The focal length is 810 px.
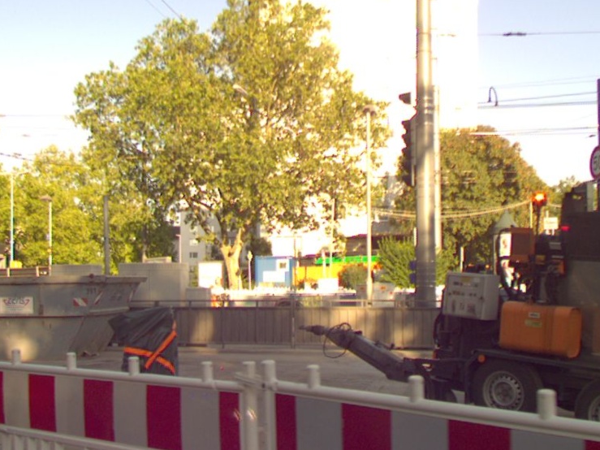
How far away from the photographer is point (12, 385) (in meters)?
11.2

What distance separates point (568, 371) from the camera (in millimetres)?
7114

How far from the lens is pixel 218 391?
10193 millimetres

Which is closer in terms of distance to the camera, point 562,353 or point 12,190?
point 562,353

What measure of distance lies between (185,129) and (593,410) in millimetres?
35910

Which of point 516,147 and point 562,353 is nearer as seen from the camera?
point 562,353

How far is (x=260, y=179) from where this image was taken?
145ft

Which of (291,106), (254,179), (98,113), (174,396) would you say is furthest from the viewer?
(291,106)

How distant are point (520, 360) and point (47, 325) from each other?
31.9 ft

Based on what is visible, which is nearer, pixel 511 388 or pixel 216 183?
pixel 511 388

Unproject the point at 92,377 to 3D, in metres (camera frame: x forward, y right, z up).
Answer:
(11.86, -3.13, -2.22)

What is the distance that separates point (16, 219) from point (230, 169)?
91.5 feet

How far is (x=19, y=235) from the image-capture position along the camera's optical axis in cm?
7568

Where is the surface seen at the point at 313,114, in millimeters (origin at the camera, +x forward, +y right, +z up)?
(53107, 795, 6942)

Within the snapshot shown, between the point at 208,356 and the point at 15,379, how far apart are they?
13.9ft

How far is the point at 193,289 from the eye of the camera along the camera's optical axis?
53.5 ft

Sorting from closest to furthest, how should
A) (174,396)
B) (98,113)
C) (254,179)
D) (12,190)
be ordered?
1. (174,396)
2. (254,179)
3. (98,113)
4. (12,190)

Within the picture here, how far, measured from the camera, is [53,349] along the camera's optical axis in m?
14.3

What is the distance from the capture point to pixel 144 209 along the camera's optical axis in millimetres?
46455

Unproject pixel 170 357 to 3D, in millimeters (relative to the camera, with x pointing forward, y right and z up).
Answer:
(4482, -735, -726)

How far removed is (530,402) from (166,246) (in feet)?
203

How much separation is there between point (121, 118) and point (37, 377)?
31.5 meters

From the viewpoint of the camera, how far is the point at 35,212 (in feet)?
251
